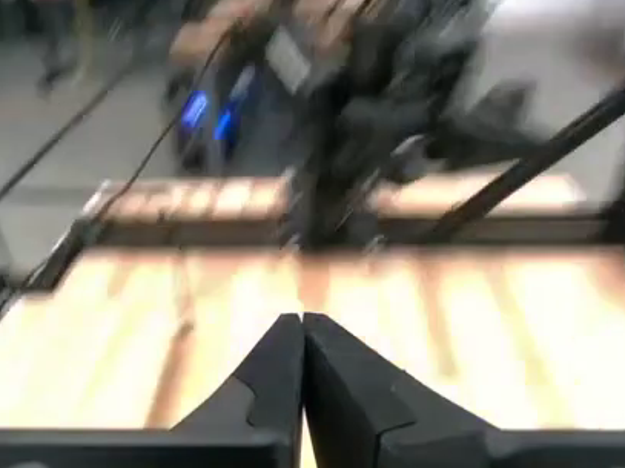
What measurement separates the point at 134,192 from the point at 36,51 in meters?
5.020

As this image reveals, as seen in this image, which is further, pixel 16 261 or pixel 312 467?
pixel 16 261

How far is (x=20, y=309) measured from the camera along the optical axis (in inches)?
20.56

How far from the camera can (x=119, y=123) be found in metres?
3.319

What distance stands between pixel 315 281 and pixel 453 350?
0.606 ft

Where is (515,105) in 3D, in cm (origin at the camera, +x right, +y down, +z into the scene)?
(17.9, -11.5, 46.8)

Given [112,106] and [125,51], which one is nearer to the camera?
[112,106]

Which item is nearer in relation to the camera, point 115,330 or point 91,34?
point 115,330

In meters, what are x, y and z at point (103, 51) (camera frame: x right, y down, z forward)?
(-1.818, -1.591, 4.183)

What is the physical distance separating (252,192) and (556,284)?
44.7 centimetres

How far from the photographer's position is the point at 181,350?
535 mm

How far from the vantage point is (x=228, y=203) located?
0.774 m

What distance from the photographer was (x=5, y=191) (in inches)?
100.92

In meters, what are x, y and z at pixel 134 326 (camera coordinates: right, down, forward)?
(-0.187, 0.097, 0.502)

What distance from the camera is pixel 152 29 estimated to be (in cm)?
404.7

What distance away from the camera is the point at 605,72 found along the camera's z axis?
134.84 inches

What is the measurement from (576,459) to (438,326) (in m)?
0.550

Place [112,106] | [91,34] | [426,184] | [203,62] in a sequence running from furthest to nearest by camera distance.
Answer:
1. [91,34]
2. [112,106]
3. [203,62]
4. [426,184]

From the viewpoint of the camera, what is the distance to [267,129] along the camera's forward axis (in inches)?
109.04

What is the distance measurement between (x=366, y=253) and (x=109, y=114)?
3.336 metres

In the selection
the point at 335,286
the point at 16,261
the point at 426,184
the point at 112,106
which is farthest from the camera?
the point at 112,106

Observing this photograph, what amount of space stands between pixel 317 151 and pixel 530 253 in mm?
312

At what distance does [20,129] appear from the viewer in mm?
3273
